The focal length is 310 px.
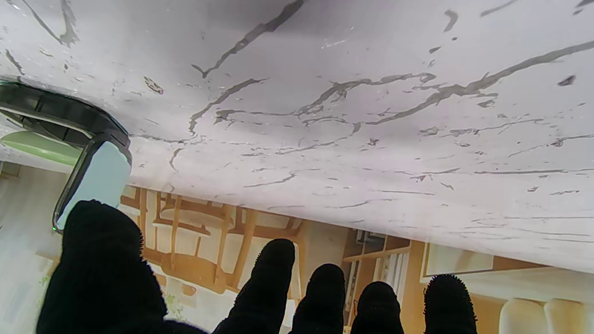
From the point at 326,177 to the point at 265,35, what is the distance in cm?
15.3

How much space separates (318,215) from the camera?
0.438 metres

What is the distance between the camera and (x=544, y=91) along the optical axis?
0.094 metres

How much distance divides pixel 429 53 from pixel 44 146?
35.5 centimetres

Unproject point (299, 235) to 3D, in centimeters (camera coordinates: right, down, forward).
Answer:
(0.5, 12.5, 56.1)

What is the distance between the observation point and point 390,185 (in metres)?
0.224

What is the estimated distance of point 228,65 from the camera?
125mm

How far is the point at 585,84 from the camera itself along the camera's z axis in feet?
0.285

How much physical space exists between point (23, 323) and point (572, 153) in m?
1.066

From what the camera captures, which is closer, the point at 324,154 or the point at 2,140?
the point at 324,154

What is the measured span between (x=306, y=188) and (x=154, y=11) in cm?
21.4

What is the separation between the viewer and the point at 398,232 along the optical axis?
42.1cm

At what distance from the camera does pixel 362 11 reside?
8.4 cm

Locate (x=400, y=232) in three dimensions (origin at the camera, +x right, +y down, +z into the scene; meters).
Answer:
(0.138, 0.087, 0.405)

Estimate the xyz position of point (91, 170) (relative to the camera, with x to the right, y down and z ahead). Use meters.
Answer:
(-0.129, 0.003, 0.200)

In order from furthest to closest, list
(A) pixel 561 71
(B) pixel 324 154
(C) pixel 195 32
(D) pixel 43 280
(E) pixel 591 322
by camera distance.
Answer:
1. (D) pixel 43 280
2. (E) pixel 591 322
3. (B) pixel 324 154
4. (C) pixel 195 32
5. (A) pixel 561 71

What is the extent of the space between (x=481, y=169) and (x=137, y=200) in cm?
75.1

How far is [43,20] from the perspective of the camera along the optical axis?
12.6 cm

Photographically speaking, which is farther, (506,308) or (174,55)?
(506,308)

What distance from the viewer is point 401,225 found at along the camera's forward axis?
367 millimetres

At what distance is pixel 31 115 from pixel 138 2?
5.81 inches

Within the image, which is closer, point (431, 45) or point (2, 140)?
point (431, 45)

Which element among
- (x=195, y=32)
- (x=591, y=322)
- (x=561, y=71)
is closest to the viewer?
(x=561, y=71)
